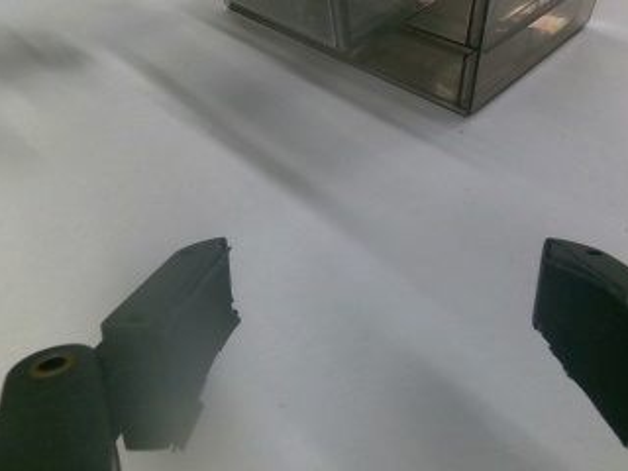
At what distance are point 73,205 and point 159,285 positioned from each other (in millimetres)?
173

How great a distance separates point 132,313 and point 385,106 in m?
0.200

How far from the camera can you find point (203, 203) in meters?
0.209

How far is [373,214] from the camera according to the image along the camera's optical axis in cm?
18.8

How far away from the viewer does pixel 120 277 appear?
7.38 inches

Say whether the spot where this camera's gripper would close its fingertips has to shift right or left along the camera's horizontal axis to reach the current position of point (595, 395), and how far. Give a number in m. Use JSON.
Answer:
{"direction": "right", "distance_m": 0.036}

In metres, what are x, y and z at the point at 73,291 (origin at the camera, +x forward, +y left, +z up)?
(0.186, 0.101, -0.024)

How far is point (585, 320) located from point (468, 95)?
16.4 centimetres

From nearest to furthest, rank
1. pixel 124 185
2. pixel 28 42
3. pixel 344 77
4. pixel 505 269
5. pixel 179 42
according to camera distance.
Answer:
pixel 505 269
pixel 124 185
pixel 344 77
pixel 179 42
pixel 28 42

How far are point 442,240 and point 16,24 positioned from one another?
1.338ft

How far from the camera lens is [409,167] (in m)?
0.203

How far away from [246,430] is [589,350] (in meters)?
0.106

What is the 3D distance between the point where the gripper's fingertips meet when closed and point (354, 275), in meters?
0.059

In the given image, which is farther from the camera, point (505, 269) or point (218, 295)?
point (505, 269)

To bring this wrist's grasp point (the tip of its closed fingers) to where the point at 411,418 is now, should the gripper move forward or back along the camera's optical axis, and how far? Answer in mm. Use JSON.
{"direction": "forward", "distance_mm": 22}

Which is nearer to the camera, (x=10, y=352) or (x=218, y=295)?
(x=218, y=295)

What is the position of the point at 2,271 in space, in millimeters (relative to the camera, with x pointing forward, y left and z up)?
(199, 138, -16)

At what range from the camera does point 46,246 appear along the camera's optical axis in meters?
0.206

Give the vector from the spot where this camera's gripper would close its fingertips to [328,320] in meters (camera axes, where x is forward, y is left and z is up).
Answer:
(0.048, 0.011, -0.025)

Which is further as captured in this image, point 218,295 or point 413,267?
point 413,267

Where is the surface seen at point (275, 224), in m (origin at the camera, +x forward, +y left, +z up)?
(0.193, 0.017, 0.005)

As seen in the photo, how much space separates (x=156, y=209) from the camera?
0.211m

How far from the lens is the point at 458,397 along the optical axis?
5.30 inches

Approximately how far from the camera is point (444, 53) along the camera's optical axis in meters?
0.208

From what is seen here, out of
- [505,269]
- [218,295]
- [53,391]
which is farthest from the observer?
[505,269]

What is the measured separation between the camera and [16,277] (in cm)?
19.6
